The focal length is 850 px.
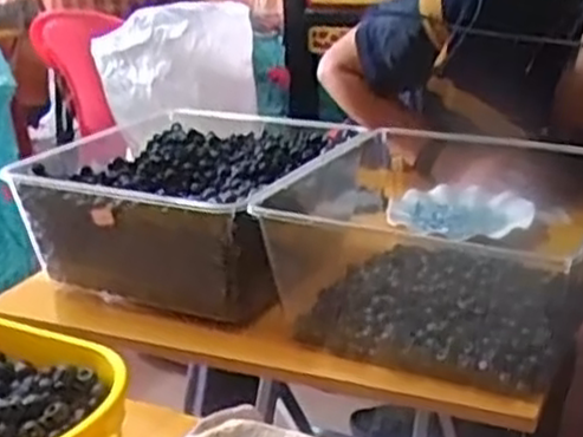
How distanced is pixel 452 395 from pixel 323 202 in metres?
0.502

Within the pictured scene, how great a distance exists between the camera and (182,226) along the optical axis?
80.5cm

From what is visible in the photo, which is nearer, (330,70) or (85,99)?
(330,70)

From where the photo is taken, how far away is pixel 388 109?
121.8 centimetres

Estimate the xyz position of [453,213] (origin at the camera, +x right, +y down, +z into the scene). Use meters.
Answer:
(0.213, -0.007, 1.102)

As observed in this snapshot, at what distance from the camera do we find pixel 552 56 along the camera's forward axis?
1.071m

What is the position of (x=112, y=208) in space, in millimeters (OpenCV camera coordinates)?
(-171, -9, 833)

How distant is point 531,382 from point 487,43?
1.674 ft

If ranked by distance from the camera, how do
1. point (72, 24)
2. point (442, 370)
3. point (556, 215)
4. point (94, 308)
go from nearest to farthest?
point (442, 370) → point (94, 308) → point (556, 215) → point (72, 24)

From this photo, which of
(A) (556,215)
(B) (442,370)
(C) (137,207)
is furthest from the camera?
(A) (556,215)

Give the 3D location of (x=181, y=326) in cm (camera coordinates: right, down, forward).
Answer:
(-11.1, 11.0, 86.7)

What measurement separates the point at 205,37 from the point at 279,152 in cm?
65.3

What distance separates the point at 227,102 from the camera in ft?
5.300

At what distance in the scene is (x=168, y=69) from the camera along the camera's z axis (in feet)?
5.109

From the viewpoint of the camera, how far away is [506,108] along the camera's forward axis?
1194mm

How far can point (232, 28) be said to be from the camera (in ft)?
5.331

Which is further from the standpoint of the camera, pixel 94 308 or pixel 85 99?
pixel 85 99

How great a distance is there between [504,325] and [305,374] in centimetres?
19.2

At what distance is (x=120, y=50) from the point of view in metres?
1.563

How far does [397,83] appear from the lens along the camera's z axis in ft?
3.872

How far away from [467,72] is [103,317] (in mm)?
576

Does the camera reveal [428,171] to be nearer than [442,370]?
No

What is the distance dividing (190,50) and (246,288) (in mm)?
839
